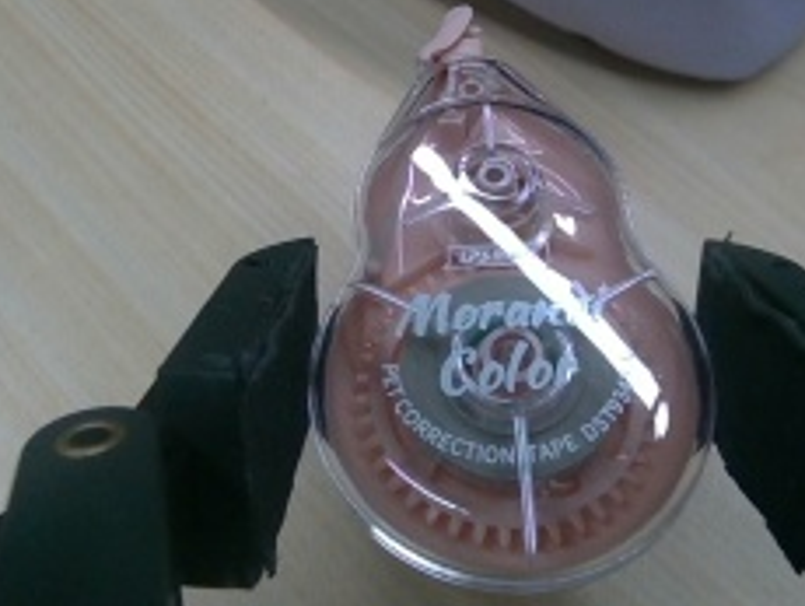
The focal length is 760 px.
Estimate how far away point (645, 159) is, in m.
0.185
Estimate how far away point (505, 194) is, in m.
0.096
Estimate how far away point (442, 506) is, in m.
0.080
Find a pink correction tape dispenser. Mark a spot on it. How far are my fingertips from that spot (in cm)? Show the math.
Where the fingertips would meet: pixel (499, 289), depth ≈ 11.2 cm
Pink correction tape dispenser: pixel (509, 397), depth ≈ 8.2 cm
Ahead = object depth − fingertip depth = 8.2 − 11.2 = -3.0 cm
Right of the fingertips ≈ -0.1 cm
Down from the fingertips ≈ 1.0 cm
Straight-line distance = √(ahead² + right² + down²) = √((-3.0)² + (-0.1)² + 1.0²) = 3.2 cm
